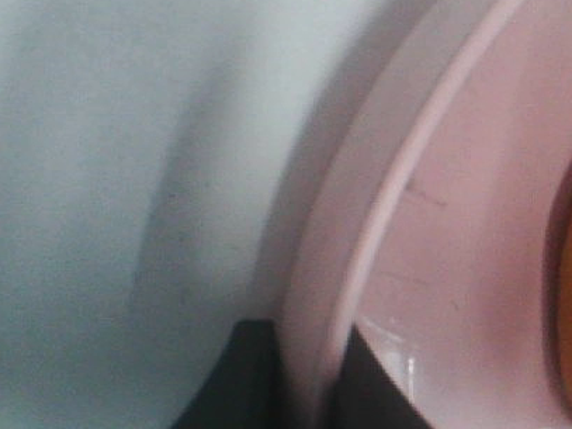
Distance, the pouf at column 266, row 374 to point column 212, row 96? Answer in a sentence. I can't tell, because I don't see any pouf.
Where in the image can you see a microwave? I don't see any microwave in this image.
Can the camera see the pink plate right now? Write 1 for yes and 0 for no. 1
